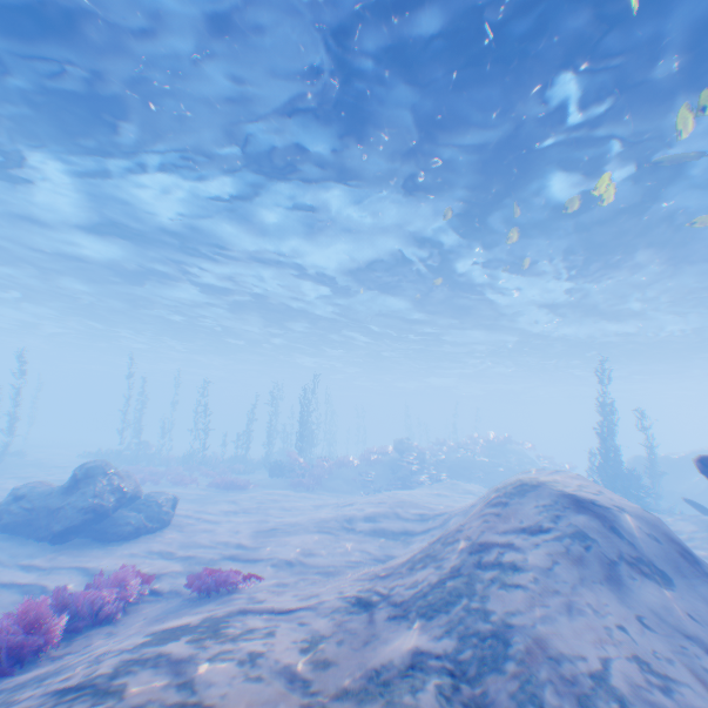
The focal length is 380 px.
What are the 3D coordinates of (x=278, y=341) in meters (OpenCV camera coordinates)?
(-8.19, -1.46, 40.56)

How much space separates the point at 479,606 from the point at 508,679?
89cm

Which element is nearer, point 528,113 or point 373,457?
point 528,113

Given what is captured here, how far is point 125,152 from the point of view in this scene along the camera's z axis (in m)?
12.7

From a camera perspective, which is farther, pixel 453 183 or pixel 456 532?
pixel 453 183

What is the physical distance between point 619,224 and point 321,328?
23454 millimetres

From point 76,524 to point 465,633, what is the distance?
1223 cm

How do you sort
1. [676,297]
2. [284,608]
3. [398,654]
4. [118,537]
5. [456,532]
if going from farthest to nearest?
[676,297], [118,537], [456,532], [284,608], [398,654]

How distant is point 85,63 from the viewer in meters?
9.55

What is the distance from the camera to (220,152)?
12464mm

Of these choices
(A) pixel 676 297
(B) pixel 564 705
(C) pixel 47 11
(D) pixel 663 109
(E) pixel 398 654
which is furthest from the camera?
(A) pixel 676 297

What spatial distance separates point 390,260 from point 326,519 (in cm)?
1278

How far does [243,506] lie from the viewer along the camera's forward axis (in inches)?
684

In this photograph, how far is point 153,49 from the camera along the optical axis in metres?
9.08

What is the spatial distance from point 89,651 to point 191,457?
27995 mm

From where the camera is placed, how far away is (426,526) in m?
12.0

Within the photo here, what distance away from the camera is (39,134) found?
12146 mm

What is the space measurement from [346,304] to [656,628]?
2434 cm

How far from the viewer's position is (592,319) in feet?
88.4

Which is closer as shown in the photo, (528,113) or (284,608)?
(284,608)

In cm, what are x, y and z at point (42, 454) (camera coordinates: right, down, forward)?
(-2616, 844, 3121)

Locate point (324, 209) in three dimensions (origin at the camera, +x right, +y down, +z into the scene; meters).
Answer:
(-1.23, -6.00, 15.44)

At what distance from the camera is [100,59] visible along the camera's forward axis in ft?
30.8
